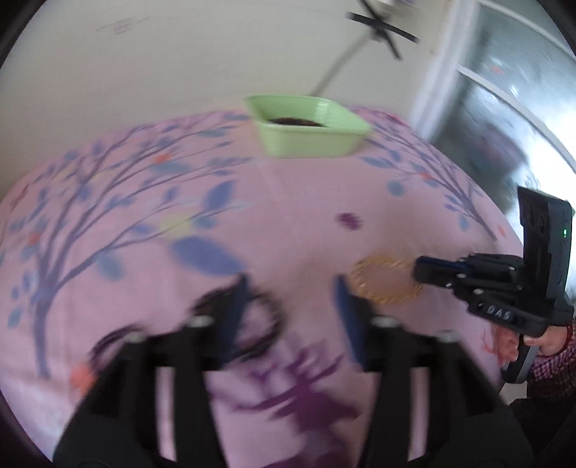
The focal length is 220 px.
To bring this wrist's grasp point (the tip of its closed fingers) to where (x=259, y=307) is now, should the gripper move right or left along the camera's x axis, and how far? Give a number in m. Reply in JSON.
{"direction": "left", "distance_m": 0.023}

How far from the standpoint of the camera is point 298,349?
0.141 meters

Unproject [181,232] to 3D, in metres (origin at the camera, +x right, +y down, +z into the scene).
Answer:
(-0.101, 0.003, 0.190)

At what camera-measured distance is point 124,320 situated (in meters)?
0.126

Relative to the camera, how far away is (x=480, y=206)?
0.325 metres

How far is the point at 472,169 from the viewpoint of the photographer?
1.576 ft

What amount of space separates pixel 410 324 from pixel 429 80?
0.683 m

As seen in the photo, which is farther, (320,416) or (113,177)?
(113,177)

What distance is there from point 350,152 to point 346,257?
193 millimetres

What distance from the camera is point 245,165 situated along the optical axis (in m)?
0.272

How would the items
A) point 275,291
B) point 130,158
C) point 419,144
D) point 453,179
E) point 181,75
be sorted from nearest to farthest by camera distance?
point 275,291
point 130,158
point 181,75
point 453,179
point 419,144

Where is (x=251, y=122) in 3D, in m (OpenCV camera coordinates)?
(-0.071, -0.191, 0.368)

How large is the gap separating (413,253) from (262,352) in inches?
7.18

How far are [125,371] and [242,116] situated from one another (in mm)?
425

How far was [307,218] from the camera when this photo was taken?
22.5cm

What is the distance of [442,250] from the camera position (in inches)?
8.90

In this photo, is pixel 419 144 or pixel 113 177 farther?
pixel 419 144

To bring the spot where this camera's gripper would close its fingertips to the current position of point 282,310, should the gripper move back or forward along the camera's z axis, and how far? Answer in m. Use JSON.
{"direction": "forward", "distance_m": 0.029}

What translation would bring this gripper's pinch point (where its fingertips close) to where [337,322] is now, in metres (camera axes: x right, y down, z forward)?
(0.036, 0.038, 0.028)

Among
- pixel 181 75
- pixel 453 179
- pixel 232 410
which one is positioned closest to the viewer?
pixel 232 410

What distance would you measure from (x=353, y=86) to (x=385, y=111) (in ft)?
0.500

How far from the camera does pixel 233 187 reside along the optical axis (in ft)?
0.786

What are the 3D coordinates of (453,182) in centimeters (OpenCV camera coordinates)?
(32.7, -9.2, 35.4)

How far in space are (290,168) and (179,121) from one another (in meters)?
0.247

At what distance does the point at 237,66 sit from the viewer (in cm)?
31.4

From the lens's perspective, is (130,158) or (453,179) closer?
(130,158)

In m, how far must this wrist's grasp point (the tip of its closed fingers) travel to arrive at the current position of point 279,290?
0.043
